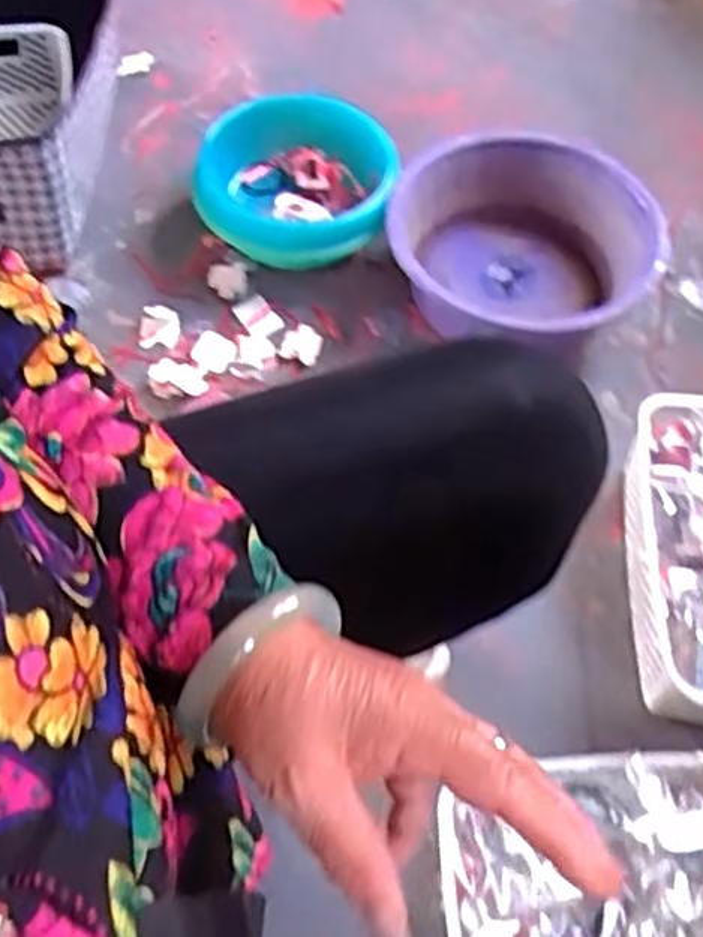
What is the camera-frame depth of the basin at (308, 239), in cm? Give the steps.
Edges: (191, 173), (400, 173)
Real size parallel to the image plane ≈ 24.9 cm
Size in pixels = 400 - 191 = 209 px
Focal length ≈ 920 px
Depth = focal length · real size / size in pixels = 920 · 24.9 / 209 = 109.6 cm
